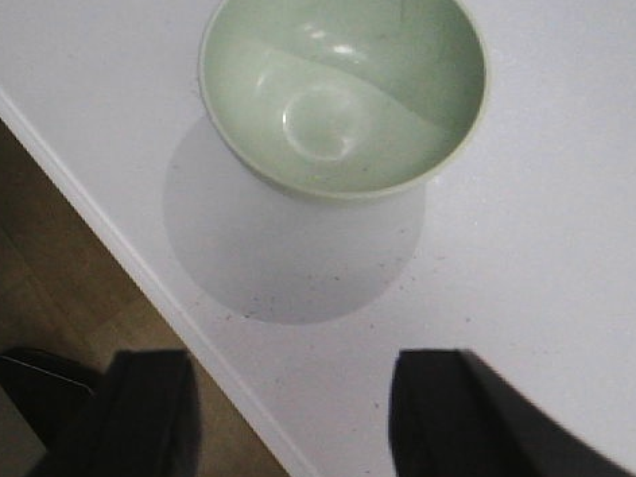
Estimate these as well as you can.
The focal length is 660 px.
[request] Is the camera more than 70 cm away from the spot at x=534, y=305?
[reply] No
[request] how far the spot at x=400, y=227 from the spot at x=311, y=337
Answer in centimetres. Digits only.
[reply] 7.4
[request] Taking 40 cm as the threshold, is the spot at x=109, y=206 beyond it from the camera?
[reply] No
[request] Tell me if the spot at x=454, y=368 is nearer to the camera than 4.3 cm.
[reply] No
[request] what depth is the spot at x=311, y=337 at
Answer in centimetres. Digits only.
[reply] 32.3
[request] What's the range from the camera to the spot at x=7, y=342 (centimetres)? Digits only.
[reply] 110.9
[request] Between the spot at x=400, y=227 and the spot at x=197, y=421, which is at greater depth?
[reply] spot at x=400, y=227
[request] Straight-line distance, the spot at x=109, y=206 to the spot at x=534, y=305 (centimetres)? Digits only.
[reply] 22.0
